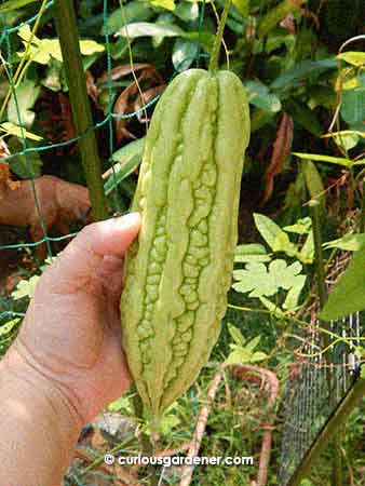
Out of the bitter gourd and the green leaf at (51, 46), which is closer in?
That's the bitter gourd.
What distance separates the bitter gourd at (183, 231) from the green leaf at (51, 46) in millimetres? A rough figure will do.
Best guess: 243mm.
Measure the bitter gourd for me, longest side. I need it in millimetres. A rough figure will do.
close to 195mm
